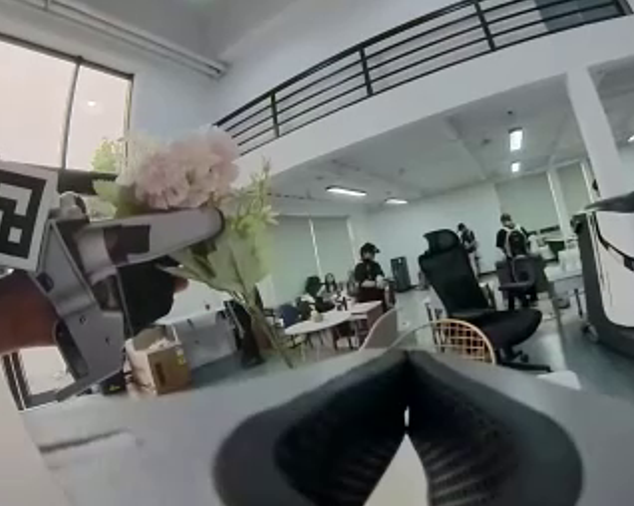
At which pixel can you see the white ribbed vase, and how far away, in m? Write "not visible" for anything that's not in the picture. not visible
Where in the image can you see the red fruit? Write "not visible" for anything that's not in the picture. not visible
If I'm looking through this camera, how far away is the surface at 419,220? 6.81 meters
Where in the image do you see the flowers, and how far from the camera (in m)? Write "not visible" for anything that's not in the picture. 184,174, 0.22 meters
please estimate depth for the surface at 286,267 6.47 meters
